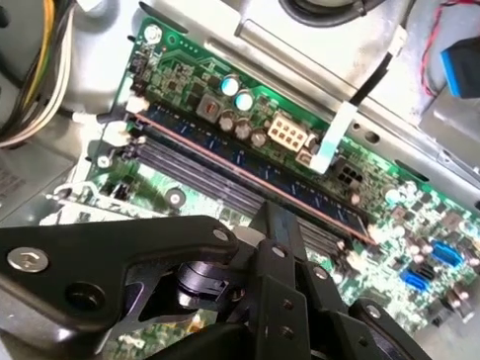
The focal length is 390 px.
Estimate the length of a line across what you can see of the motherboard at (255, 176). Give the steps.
Physical span ≈ 23.6 cm
Edge pixels: (117, 99), (469, 295)
Apparent span = √((469 - 117)² + (295 - 99)²) = 403 px
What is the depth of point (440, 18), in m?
0.189
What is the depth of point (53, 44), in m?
0.185
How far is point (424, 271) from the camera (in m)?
0.246
